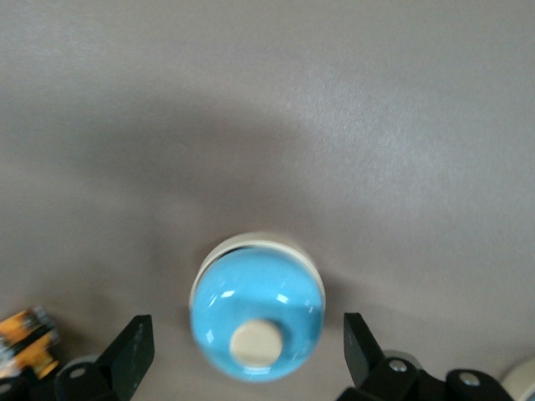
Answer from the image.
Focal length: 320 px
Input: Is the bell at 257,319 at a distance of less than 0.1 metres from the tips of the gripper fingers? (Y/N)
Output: Y
